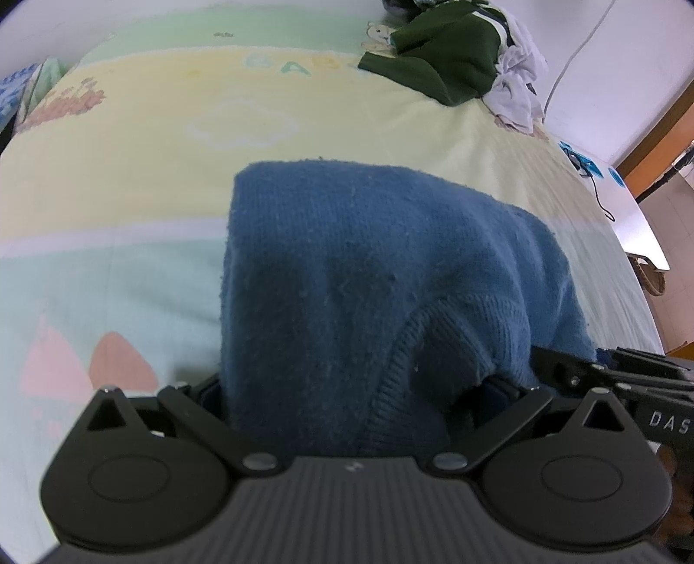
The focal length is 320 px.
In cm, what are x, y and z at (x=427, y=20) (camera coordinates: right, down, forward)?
(10.7, -41.2, 35.9)

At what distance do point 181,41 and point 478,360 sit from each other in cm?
51.0

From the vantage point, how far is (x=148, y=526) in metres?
0.035

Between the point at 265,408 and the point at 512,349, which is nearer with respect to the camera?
the point at 265,408

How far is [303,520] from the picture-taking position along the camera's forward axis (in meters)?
0.044

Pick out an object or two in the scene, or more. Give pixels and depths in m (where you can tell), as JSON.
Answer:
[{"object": "blue knit sweater", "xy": [369, 260], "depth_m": 0.121}, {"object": "white cable", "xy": [567, 64]}, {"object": "pastel bed sheet", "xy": [173, 152], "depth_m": 0.205}, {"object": "dark green garment", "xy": [443, 57], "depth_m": 0.369}, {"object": "wicker basket", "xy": [651, 273]}]

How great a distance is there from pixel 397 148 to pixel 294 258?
0.678 feet

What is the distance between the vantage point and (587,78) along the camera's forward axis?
1.993 ft

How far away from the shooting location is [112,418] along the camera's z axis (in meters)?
0.071

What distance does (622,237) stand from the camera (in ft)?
2.062

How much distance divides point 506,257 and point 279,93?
267mm

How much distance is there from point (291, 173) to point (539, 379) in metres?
0.158

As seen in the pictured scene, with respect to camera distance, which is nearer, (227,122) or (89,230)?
(89,230)

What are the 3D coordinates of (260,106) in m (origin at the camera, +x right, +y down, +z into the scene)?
(-0.091, -0.169, 0.256)

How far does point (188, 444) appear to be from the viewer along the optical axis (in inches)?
2.39

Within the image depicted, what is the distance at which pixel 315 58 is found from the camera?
33.7 cm

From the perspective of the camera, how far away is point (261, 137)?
23.6cm

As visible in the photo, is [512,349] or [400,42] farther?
[400,42]
